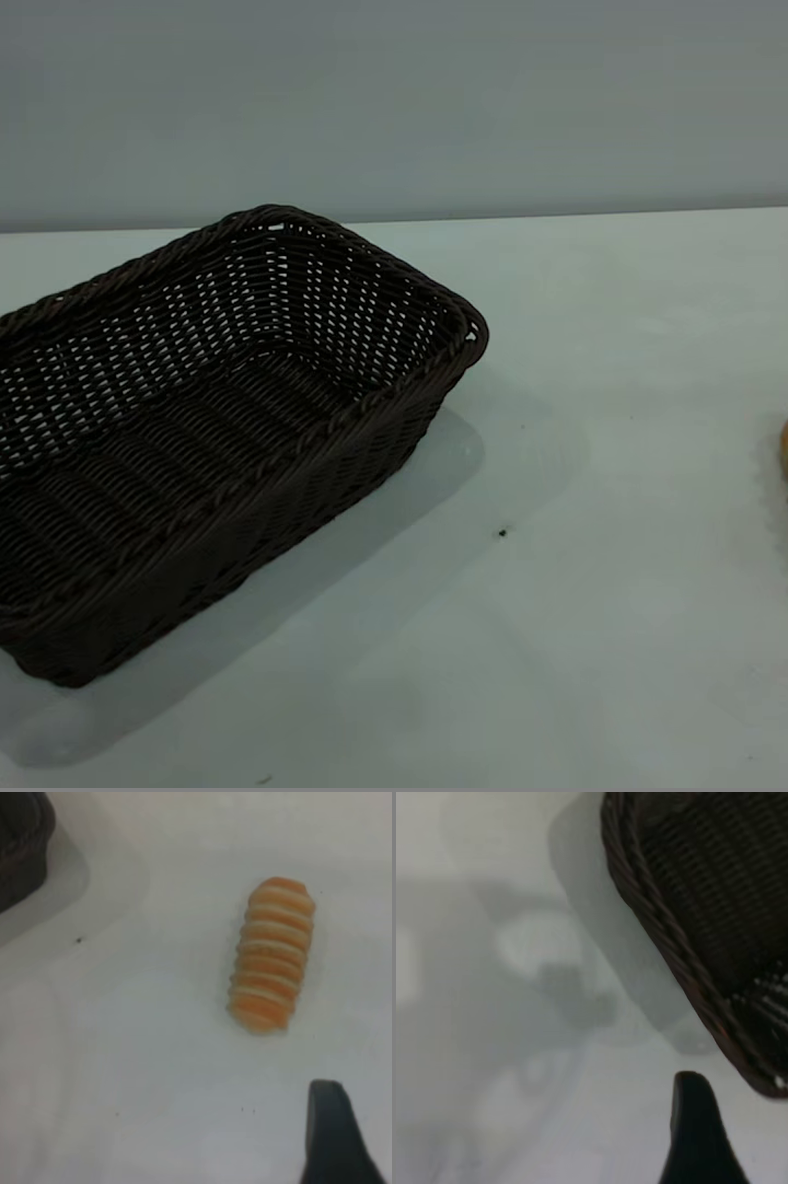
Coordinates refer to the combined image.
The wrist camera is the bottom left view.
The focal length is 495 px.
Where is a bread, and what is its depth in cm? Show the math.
Position in the image: (273, 953)
Endpoints: (237, 948), (305, 963)
Span in pixels = √((305 − 237)² + (963 − 948)²) = 70 px
True span ≈ 6.2 cm
Depth = focal length × true span / span in pixels = 495 × 6.2 / 70 = 43.8 cm
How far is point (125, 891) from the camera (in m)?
0.509
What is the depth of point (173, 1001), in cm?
46.2
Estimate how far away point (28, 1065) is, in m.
0.448
